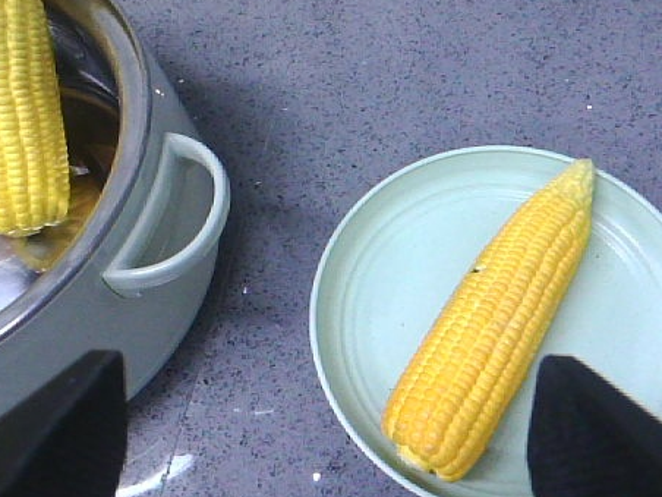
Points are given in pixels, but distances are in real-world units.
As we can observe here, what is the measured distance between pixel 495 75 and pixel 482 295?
0.182 metres

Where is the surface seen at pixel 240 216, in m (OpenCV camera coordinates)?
(-0.054, -0.020, 0.440)

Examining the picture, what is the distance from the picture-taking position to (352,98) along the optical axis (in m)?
0.471

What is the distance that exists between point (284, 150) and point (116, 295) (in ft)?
0.597

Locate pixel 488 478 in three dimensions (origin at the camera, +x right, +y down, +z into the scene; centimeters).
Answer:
(7.3, 10.6, 34.1)

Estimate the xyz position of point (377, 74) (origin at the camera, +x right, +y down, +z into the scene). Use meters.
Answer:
(0.031, -0.115, 0.477)

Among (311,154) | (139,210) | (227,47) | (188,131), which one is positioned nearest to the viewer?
(139,210)

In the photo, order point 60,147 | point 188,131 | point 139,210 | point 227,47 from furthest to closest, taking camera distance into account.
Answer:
point 227,47
point 60,147
point 188,131
point 139,210

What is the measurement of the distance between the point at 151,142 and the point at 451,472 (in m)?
0.193

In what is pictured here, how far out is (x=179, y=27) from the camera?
513mm

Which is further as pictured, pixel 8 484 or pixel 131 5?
pixel 131 5

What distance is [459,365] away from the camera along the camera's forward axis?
1.080 feet

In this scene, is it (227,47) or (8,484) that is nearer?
(8,484)

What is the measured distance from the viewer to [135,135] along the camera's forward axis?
0.312m

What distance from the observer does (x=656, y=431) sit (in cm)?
9.4

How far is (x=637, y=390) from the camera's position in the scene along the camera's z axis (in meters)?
0.354

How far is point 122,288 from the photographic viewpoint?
298 millimetres

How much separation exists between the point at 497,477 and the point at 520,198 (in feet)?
0.496

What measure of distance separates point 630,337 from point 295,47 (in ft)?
0.925

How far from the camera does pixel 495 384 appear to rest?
32.9 centimetres

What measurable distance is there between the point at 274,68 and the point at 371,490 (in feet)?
0.909

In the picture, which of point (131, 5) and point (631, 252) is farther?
point (131, 5)

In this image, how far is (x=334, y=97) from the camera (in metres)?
0.473
